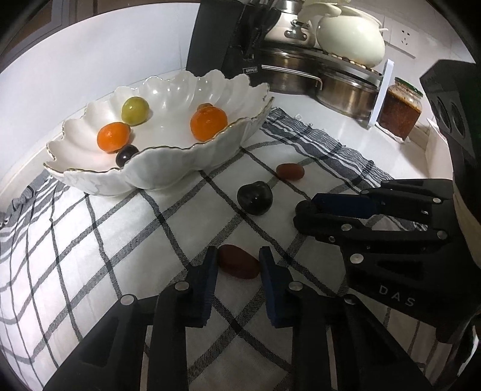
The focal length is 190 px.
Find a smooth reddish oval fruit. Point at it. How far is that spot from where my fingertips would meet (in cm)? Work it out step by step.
Where the fingertips would meet: at (238, 252), depth ≈ 13.1 cm
Smooth reddish oval fruit: at (237, 261), depth ≈ 11.4 cm
Ahead = object depth − fingertip depth = 11.4 − 13.1 = -1.7 cm
Right of the fingertips ≈ 0.0 cm
Down from the fingertips ≈ 0.2 cm
Distance = √(ahead² + right² + down²) = √((-1.7)² + 0.0² + 0.2²) = 1.7 cm
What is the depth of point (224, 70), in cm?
25.2
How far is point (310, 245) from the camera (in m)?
0.14
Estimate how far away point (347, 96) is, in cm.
30.2
